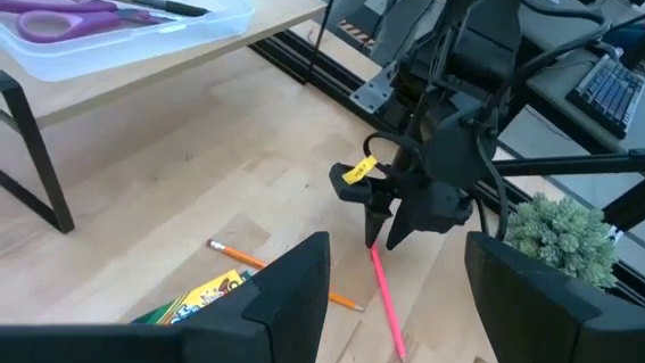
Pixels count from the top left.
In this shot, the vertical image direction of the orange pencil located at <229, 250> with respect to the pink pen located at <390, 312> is up.
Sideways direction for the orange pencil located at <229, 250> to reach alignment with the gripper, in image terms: right.
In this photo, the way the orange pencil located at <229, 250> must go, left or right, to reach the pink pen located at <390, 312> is right.
